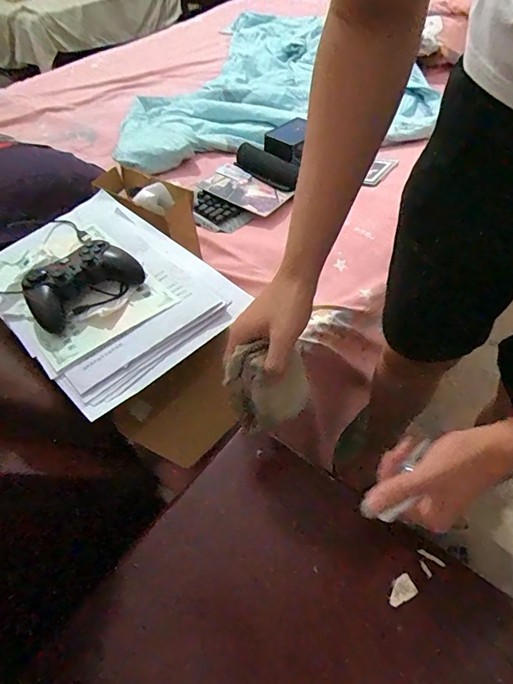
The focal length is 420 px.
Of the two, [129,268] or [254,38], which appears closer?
[129,268]

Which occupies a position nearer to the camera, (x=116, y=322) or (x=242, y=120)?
(x=116, y=322)

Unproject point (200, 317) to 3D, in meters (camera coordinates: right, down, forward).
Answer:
(-0.073, -0.032, 0.556)

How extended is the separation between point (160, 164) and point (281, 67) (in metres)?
0.803

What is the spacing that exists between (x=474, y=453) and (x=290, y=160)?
0.905 meters

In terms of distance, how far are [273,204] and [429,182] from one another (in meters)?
0.477

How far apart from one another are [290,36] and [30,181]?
4.487 ft

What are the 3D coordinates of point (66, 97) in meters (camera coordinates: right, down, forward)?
(-0.715, -0.919, 1.588)

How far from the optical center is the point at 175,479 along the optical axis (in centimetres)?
55.6

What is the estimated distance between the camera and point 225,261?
906mm

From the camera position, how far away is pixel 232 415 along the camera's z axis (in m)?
0.594

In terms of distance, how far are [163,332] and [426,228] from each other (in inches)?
16.21

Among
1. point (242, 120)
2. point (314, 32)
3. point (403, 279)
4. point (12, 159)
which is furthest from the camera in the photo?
point (314, 32)

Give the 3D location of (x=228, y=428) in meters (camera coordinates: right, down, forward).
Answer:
(-0.039, 0.121, 0.590)

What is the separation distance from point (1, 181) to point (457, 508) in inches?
37.94

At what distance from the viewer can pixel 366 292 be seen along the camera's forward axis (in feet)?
2.768

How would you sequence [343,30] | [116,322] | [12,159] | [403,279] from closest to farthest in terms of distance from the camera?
1. [343,30]
2. [116,322]
3. [403,279]
4. [12,159]

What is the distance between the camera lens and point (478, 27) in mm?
414

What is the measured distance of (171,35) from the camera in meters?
2.225

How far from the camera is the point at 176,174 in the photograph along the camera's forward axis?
1158 millimetres

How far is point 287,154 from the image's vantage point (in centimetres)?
107.1

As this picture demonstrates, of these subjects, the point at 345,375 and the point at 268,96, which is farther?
the point at 268,96

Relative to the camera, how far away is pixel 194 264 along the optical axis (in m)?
0.611
